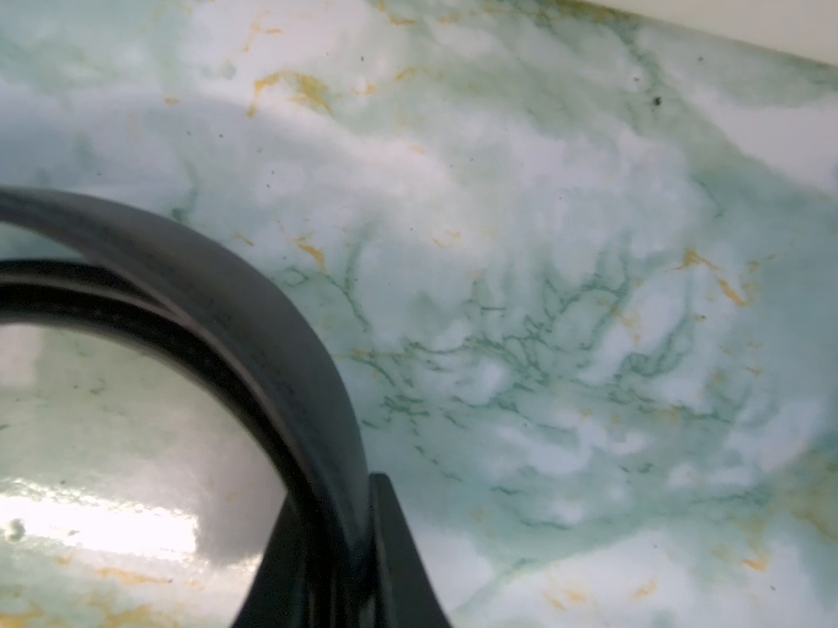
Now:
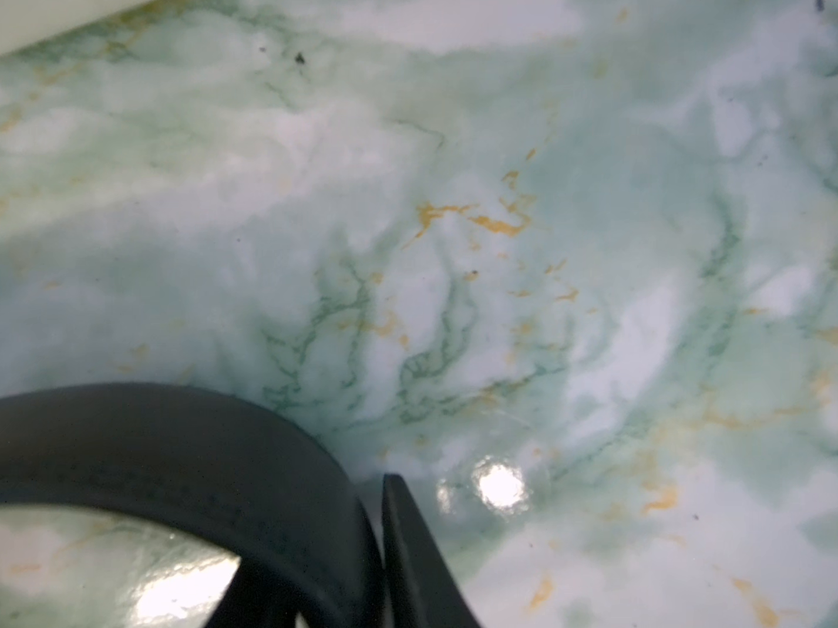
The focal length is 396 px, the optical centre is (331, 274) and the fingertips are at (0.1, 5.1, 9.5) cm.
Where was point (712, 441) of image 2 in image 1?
[805, 534]
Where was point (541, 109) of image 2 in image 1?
[789, 231]
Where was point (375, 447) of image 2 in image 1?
[582, 407]
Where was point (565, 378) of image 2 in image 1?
[729, 429]
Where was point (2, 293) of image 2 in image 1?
[378, 134]
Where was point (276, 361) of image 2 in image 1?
[544, 301]
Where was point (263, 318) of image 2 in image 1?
[550, 264]
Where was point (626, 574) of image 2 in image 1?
[710, 608]
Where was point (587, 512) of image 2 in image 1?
[703, 542]
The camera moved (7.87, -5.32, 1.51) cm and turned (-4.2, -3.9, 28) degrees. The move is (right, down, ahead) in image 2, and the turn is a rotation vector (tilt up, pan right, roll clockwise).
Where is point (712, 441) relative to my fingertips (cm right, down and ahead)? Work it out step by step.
In image 1: (805, 534)
Lens distortion: small
Without the rotation = (805, 534) rotated by (4.2, 3.9, -28) degrees = (931, 246)
Shift in x = 931 - 712 = 219 px
Pixels from centre = 931 - 331 = 600 px
Depth = (focal length * move right - pixels from centre * move ahead) / shift = (396 * 7.87 - 600 * 1.51) / 219 = (3116.52 - 906) / 219 = 2210.52 / 219 = 10.1 cm
Right of the camera ≈ 9.7 cm
Down from the camera ≈ 4.0 cm
From the fingertips = (right, down, depth) - fingertips = (9.7, 4.0, 10.1) - (0.1, 5.1, 9.5) = (9.6, -1.1, 0.6) cm
Between the fingers? no
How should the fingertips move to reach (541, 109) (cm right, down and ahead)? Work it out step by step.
In image 1: (789, 231)
Lens distortion: small
Without the rotation = (789, 231) rotated by (4.2, 3.9, -28) degrees = (781, -46)
Shift in x = 781 - 541 = 240 px
Pixels from centre = 781 - 331 = 450 px
Depth = (focal length * move right - pixels from centre * move ahead) / shift = (396 * 7.87 - 450 * 1.51) / 240 = (3116.52 - 679.5) / 240 = 2437.02 / 240 = 10.2 cm
Right of the camera ≈ 5.4 cm
Down from the camera ≈ -4.0 cm
From the fingertips = (right, down, depth) - fingertips = (5.4, -4.0, 10.2) - (0.1, 5.1, 9.5) = (5.3, -9.1, 0.7) cm
Between the fingers? no
